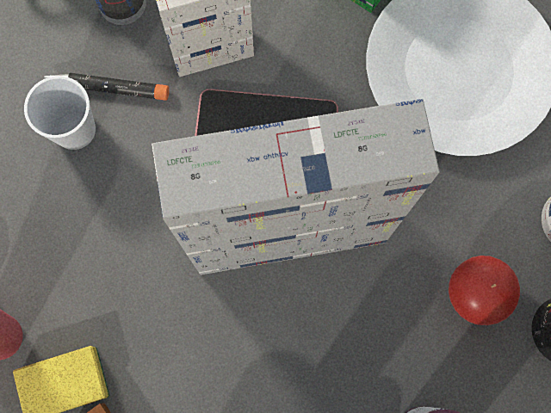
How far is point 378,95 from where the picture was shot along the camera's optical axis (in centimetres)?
91.9

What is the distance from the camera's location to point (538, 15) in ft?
3.082

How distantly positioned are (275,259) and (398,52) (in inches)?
11.12

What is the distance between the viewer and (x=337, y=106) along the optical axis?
0.932 metres

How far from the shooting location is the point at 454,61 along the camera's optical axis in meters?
0.946

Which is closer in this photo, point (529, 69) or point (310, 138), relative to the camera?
point (310, 138)

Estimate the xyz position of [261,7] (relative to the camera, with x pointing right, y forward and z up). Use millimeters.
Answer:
(-17, 965, 235)

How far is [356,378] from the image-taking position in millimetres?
873

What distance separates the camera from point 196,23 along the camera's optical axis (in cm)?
82.8

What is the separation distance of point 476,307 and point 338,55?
1.084ft

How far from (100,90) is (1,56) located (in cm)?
12.8

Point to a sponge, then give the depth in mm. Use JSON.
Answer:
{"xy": [62, 382], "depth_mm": 846}

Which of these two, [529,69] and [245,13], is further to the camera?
[529,69]

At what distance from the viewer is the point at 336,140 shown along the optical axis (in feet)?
1.996

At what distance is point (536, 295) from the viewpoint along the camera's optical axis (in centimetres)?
89.2

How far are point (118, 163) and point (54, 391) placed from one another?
0.257 m

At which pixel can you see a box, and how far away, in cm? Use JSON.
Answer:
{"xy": [294, 185], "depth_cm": 60.1}

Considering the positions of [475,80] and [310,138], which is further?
[475,80]

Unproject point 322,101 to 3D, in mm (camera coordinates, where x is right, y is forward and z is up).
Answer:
(53, 931, 119)
